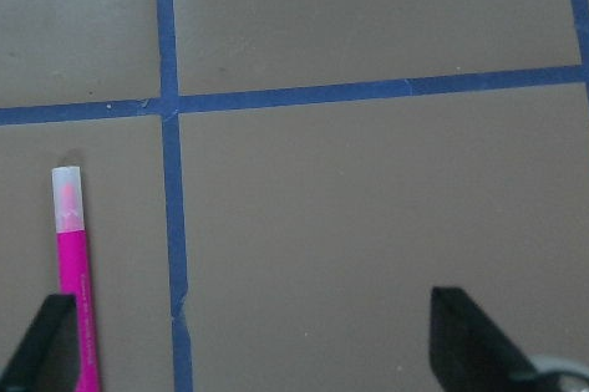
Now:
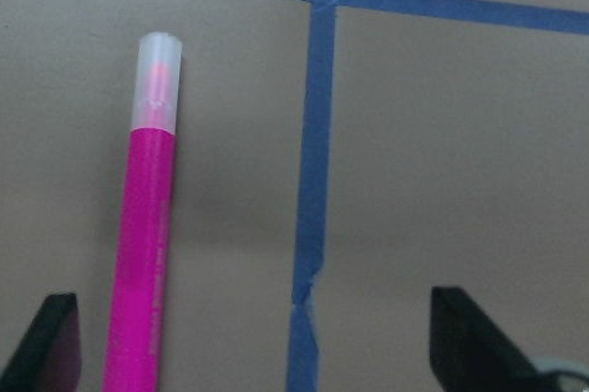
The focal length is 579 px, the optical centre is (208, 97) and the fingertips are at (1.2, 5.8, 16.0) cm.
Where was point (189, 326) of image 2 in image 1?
[112, 341]
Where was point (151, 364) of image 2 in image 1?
[92, 369]
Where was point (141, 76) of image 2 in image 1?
[56, 197]
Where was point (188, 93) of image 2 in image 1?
[91, 196]
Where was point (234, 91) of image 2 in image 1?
[119, 189]
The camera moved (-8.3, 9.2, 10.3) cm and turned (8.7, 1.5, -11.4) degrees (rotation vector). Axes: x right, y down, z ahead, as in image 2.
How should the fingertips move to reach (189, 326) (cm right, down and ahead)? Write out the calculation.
Match in image 1: (112, 341)
Lens distortion: small
Corrected for the turn = (112, 341) rotated by (-8.7, -1.5, 11.4) degrees = (29, 425)
Shift in x = 29 - 189 = -160 px
Pixels from centre = 29 - 208 = -179 px
Depth = (focal length × move right - pixels from centre × move ahead) / shift = (579 × (-8.3) - (-179) × 10.3) / (-160) = (-4805.7 - (-1843.7)) / (-160) = -2962 / (-160) = 18.5 cm
Right of the camera = (x - centre x) × depth / focal length = (189 - 208) × 18.5 / 579 = -0.6 cm
Down from the camera = (y - centre y) × depth / focal length = (326 - 97) × 18.5 / 579 = 7.3 cm
Offset = (right, down, depth) - fingertips = (-0.6, 7.3, 18.5) - (1.2, 5.8, 16.0) = (-1.8, 1.5, 2.5) cm
Between the fingers? no
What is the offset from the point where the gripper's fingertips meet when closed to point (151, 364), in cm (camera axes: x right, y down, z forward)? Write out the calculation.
Match in image 1: (92, 369)
Lens distortion: small
Corrected for the turn = (92, 369) rotated by (-8.7, -1.5, 11.4) degrees = (0, 454)
Shift in x = 0 - 151 = -151 px
Pixels from centre = 0 - 208 = -208 px
Depth = (focal length × move right - pixels from centre × move ahead) / shift = (579 × (-8.3) - (-208) × 10.3) / (-151) = (-4805.7 - (-2142.4)) / (-151) = -2663.3 / (-151) = 17.6 cm
Right of the camera = (x - centre x) × depth / focal length = (151 - 208) × 17.6 / 579 = -1.7 cm
Down from the camera = (y - centre y) × depth / focal length = (364 - 97) × 17.6 / 579 = 8.1 cm
Offset = (right, down, depth) - fingertips = (-1.7, 8.1, 17.6) - (1.2, 5.8, 16.0) = (-2.9, 2.3, 1.6) cm
Between the fingers? no
